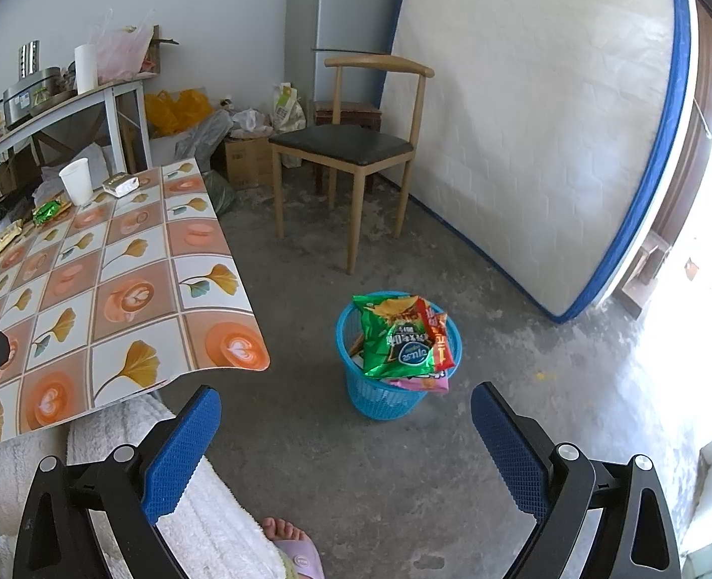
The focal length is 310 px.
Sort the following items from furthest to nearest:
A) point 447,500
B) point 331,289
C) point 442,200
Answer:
point 442,200, point 331,289, point 447,500

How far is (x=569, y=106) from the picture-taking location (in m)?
0.71

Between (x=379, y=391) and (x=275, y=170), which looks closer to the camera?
(x=379, y=391)

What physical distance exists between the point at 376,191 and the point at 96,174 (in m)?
1.54

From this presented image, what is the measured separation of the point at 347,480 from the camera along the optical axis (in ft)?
1.91

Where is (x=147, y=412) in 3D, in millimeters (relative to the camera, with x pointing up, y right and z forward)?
(-148, -256, 295)

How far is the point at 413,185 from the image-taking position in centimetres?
153.1

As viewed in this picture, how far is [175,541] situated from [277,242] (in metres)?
1.14

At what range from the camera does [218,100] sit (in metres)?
1.73

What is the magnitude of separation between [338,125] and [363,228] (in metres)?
0.45

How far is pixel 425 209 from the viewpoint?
1.50 meters

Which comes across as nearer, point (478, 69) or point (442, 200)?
point (478, 69)

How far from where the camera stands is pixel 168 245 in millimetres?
334

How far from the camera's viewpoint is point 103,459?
19.2cm

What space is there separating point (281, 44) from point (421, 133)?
4.417ft

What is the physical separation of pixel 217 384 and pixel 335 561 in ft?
1.72

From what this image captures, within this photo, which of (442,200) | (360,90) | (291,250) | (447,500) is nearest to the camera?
(447,500)

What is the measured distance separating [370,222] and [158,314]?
1196mm

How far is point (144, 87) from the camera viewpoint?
1.35 meters

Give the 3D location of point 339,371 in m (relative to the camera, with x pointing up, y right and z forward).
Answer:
(-0.215, -0.042, 0.792)

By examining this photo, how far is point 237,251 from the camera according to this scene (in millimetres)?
1145

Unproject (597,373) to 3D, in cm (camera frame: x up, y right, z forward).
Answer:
(-28.6, 86.6, 82.5)

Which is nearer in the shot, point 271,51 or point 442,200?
point 442,200
